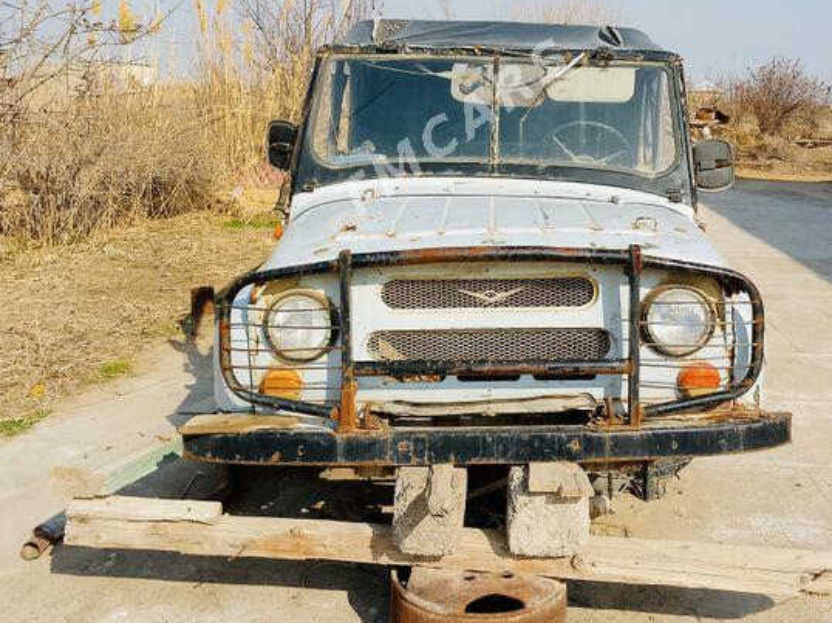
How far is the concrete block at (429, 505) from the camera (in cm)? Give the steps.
Opposite edges: (432, 465), (432, 559)
Physical size ≈ 27.9 cm
Size in pixels = 559 - 465 = 94 px
Focal length ≈ 990 px
Depth = focal length · physical size / size in pixels = 990 · 27.9 / 94 = 293.8 cm
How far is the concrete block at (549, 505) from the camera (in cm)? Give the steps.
Opposite edges: (549, 462), (549, 558)
Physical size ≈ 28.9 cm
Size in pixels = 558 - 462 = 96 px
Depth = focal length · physical size / size in pixels = 990 · 28.9 / 96 = 298.0 cm
